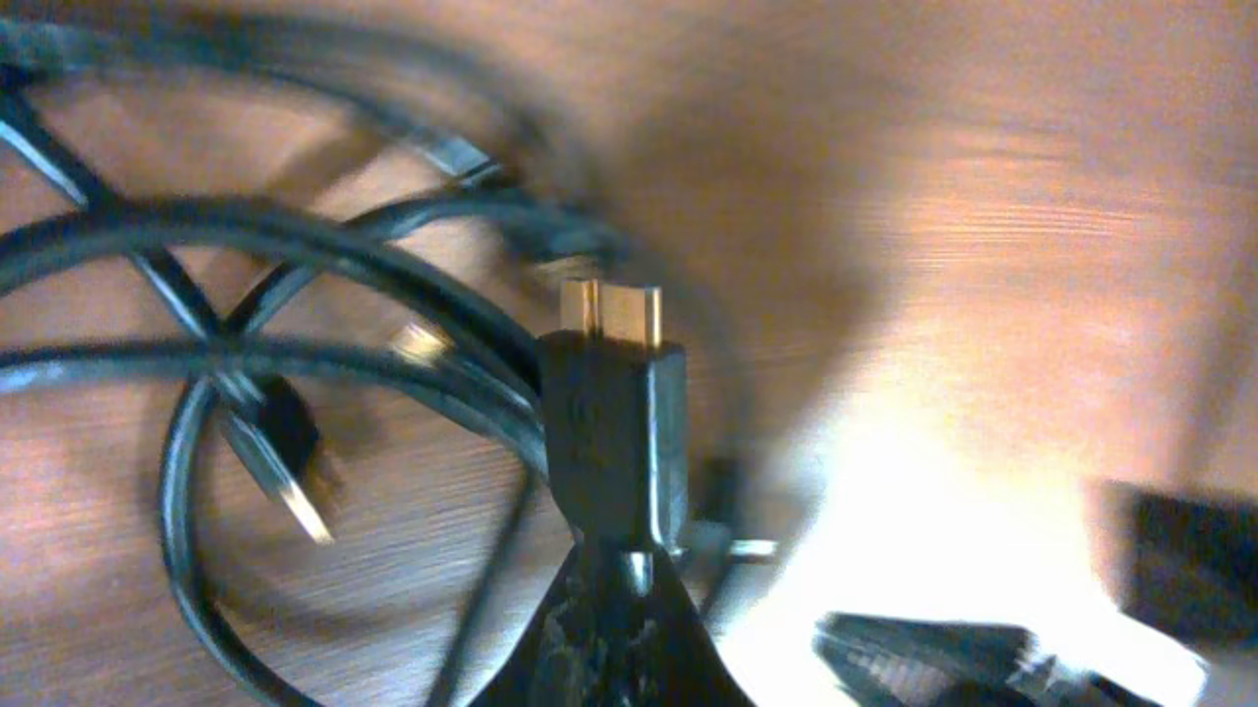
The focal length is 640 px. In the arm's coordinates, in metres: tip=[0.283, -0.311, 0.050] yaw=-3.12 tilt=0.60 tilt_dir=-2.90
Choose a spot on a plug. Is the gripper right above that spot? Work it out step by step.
Plug: pixel (268, 423)
Where the gripper would land: (463, 418)
Error right in the image: about -0.040 m
Error up in the image: about 0.012 m
Image right, in the arm's axes = (cos(yaw), sin(yaw)) = (cos(-3.12), sin(-3.12)) = (-1.000, -0.022)
Image up, in the arm's axes = (-sin(yaw), cos(yaw)) = (0.022, -1.000)
Move = error right * image right + error up * image up = -0.040 * (-1.000, -0.022) + 0.012 * (0.022, -1.000) = (0.040, -0.011) m
New position = tip + move = (0.283, -0.311) + (0.040, -0.011) = (0.323, -0.322) m
Distance to move = sqrt(0.040^2 + (-0.011)^2) = 0.041 m
Lined up (within 0.02 m)? 0.041 >= 0.02, so no
